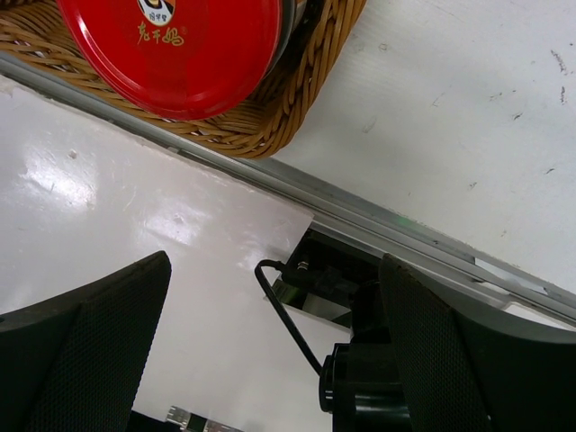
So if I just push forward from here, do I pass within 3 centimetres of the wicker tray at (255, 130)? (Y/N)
Y
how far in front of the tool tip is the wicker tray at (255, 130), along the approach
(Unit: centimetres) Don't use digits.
Ten centimetres
